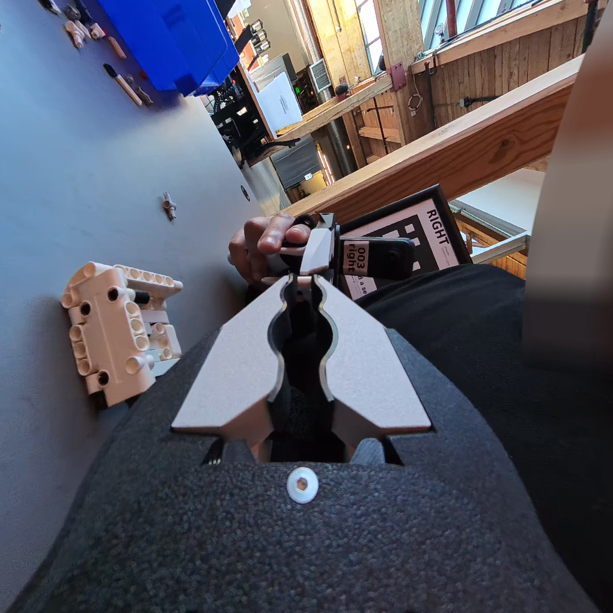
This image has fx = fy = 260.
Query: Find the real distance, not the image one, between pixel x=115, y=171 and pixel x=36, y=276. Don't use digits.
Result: one hundred fifteen millimetres
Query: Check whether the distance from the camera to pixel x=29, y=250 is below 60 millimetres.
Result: no
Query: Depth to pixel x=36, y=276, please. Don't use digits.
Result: one hundred thirteen millimetres
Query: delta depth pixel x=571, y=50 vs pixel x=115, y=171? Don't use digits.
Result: two thousand ninety-two millimetres
